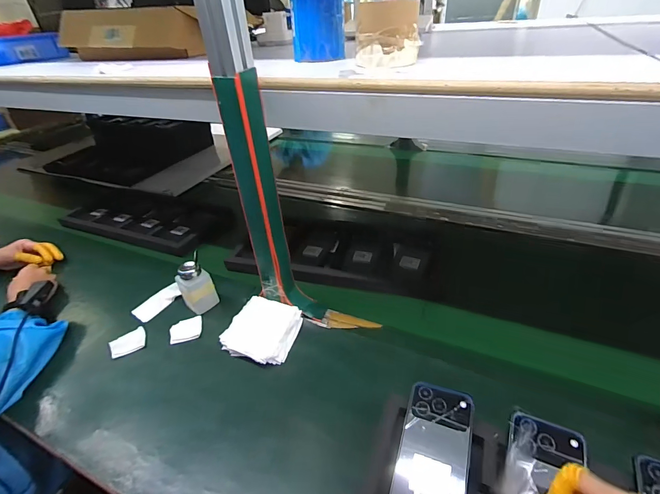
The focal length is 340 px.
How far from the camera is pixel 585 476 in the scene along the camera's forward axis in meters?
0.30

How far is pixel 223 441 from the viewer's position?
0.48 metres

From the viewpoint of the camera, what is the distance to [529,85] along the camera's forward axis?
34.3cm

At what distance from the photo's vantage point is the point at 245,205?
0.54 meters

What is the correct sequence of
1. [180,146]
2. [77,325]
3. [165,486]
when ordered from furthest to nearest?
[180,146], [77,325], [165,486]

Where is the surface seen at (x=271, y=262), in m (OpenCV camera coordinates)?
(-0.103, 0.027, 0.595)

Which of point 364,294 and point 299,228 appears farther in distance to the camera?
point 299,228

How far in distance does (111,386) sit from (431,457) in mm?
502

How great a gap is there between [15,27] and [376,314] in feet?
4.71

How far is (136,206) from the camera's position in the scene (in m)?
1.06

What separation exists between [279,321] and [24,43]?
1.08 metres

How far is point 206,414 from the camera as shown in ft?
1.68

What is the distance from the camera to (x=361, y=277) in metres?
0.73

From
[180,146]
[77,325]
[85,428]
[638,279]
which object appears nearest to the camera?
[85,428]

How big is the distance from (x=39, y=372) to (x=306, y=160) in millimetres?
1724

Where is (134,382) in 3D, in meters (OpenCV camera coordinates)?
(-0.321, 0.222, 0.557)

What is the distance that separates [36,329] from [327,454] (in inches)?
21.24

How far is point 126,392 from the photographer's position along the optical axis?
0.54 m

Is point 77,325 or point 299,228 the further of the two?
point 299,228

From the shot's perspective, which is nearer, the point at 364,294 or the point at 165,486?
the point at 165,486

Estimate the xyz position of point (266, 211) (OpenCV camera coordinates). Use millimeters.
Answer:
(-99, -56, 532)

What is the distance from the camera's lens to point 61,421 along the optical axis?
0.52 metres

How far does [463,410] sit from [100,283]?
0.77 metres
